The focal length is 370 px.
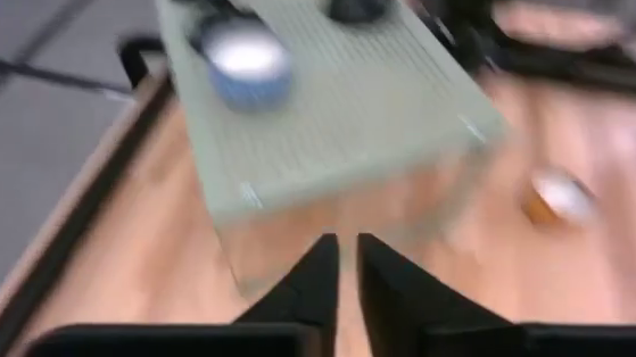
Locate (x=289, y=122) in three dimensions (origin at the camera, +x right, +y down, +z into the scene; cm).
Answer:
(-2.1, -4.2, 27.4)

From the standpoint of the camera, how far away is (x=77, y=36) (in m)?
1.840

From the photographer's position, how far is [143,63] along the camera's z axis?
0.524 metres

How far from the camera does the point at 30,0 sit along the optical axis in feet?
6.504

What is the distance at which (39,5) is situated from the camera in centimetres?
196.6

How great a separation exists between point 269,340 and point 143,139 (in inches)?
18.47

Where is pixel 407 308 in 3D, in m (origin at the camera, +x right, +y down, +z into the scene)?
(0.015, 0.022, 0.063)

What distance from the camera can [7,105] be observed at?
1.577m

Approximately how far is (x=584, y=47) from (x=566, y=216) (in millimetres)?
279

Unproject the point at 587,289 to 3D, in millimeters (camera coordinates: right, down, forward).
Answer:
(285, 117, 384)

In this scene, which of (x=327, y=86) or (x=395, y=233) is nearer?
(x=327, y=86)

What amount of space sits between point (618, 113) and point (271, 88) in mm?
541

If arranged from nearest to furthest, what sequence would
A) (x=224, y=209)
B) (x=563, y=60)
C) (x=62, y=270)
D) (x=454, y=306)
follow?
(x=454, y=306) → (x=224, y=209) → (x=62, y=270) → (x=563, y=60)

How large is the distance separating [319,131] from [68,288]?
291 mm

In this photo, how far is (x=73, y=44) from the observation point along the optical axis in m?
1.807

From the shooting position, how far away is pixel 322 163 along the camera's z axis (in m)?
0.255

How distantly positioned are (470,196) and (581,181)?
15.6cm

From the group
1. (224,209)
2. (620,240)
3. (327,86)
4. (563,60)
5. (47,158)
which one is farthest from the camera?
(47,158)

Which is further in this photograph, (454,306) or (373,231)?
(373,231)

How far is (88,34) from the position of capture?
1849 mm

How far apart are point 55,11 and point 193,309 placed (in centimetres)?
227.4

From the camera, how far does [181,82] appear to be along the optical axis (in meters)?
0.292

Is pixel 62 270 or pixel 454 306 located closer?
pixel 454 306
